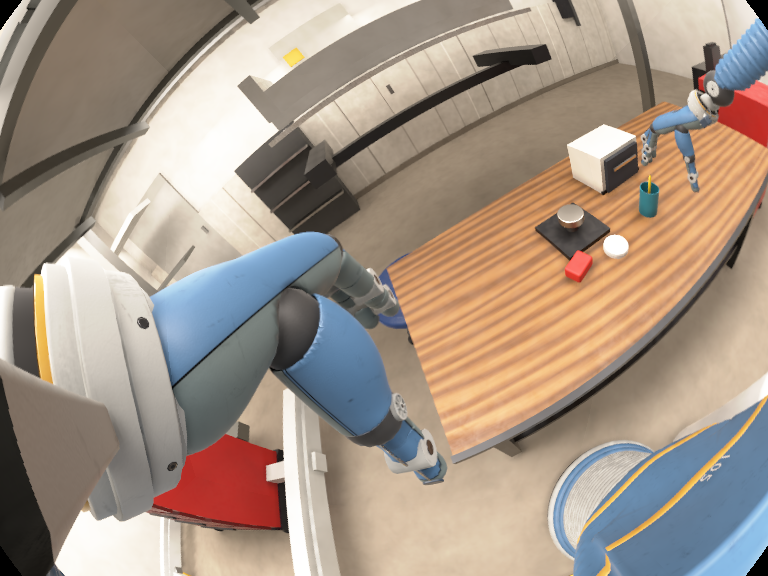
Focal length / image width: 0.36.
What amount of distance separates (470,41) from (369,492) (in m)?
5.306

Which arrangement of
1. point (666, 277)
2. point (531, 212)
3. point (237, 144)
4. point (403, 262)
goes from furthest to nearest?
point (237, 144)
point (403, 262)
point (531, 212)
point (666, 277)

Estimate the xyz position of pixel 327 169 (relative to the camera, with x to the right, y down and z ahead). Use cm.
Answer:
(-41.7, -87.5, 190.4)

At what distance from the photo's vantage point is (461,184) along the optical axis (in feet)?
9.573

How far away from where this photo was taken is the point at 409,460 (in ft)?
0.525

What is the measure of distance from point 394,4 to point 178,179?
13.554ft

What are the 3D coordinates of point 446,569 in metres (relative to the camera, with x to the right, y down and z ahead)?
(0.322, 1.449, 0.882)

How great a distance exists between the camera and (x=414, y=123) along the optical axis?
3620 millimetres

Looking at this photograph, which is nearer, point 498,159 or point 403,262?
point 403,262

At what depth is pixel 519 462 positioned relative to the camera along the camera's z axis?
1.108 meters

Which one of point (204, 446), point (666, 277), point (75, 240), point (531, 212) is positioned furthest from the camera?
point (75, 240)

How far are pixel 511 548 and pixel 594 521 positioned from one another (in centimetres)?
100.0

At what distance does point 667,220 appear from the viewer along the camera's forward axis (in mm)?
572

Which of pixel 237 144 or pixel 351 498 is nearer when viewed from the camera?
pixel 351 498

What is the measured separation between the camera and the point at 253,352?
0.086m

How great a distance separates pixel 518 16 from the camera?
8.291 feet

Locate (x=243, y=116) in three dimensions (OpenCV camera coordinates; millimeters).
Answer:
(-1983, -2420, 3066)

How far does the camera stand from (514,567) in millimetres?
737

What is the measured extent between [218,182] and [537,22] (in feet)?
19.254

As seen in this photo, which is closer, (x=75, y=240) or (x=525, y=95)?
(x=75, y=240)

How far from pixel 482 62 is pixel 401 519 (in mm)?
4009

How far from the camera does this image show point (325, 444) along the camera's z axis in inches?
70.82

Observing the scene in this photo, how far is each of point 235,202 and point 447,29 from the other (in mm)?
3727
